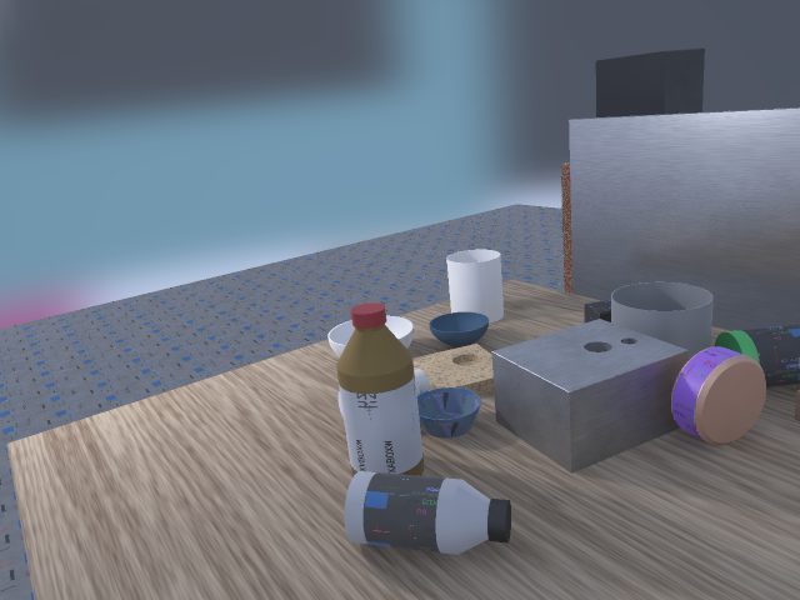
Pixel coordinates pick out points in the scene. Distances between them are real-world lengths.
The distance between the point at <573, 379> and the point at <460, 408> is 159 millimeters.
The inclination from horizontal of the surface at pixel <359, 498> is 39 degrees.
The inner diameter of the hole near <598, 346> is 27 millimeters.
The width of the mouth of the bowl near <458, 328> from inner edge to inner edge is 78 millimeters.
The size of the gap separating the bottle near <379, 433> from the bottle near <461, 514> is 32 millimeters.
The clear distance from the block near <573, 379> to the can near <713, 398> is 10 millimeters.
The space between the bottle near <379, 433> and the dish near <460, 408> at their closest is 26 millimeters.
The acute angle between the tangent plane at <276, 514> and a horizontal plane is 0 degrees.
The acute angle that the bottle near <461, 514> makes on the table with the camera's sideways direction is 17 degrees.
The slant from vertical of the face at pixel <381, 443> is 0 degrees.
